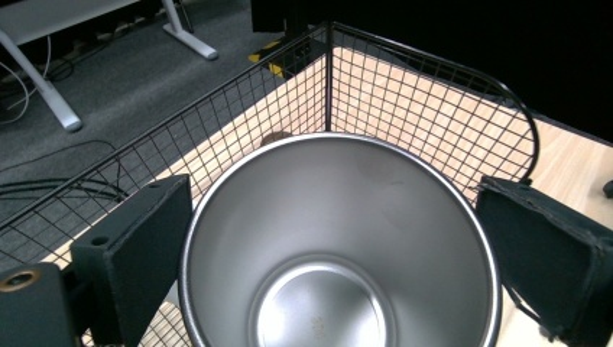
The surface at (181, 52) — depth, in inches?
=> 74.1 in
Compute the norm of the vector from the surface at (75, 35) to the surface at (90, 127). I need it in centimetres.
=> 84.2 cm
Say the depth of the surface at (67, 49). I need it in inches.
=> 74.6 in
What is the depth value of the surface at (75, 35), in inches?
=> 74.7 in
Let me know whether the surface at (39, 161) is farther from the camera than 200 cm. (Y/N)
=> N
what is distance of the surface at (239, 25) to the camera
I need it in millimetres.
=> 2082 mm
